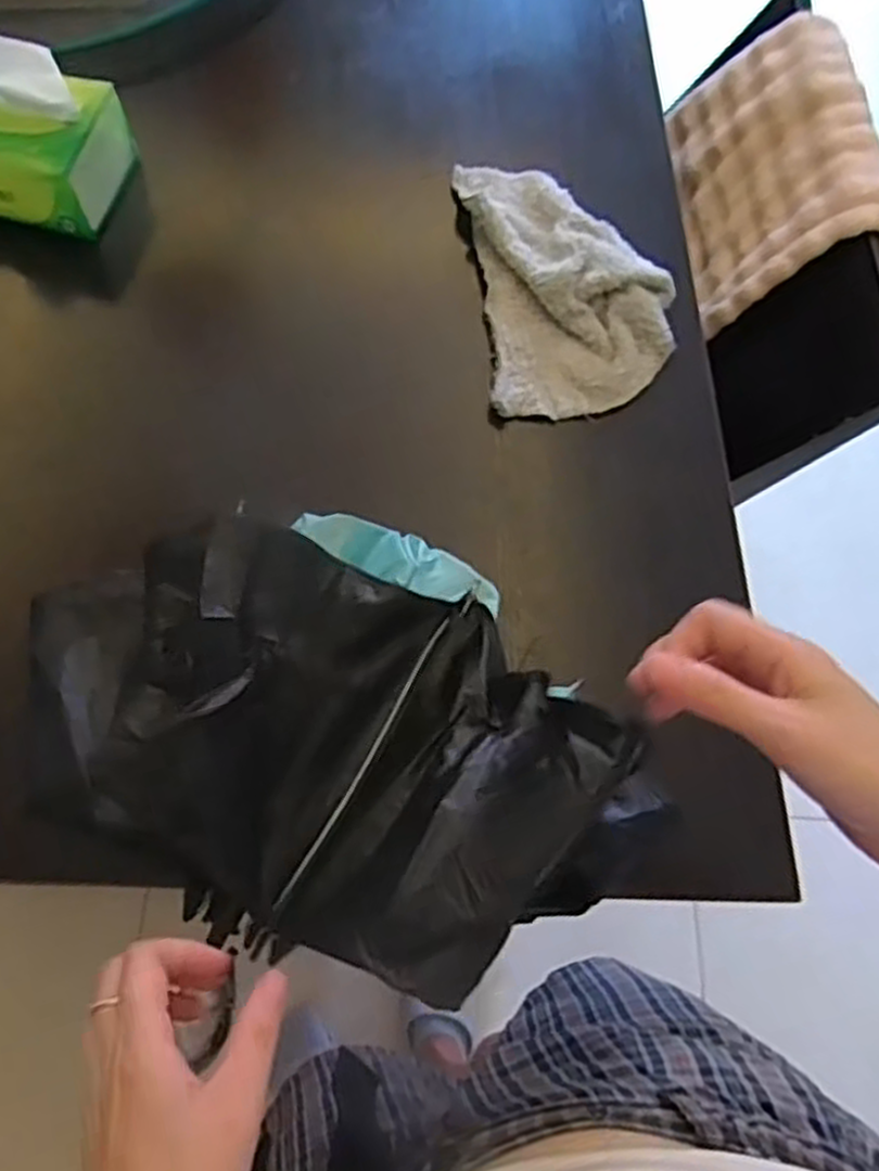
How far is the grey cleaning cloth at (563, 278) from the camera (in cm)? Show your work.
Endpoints: (551, 177), (551, 421)
Actual size ≈ 17.7 cm
Size in pixels = 421 - 177 = 244 px
Focal length ≈ 820 px
Distance = focal length × actual size / size in pixels = 820 × 17.7 / 244 = 59.5 cm
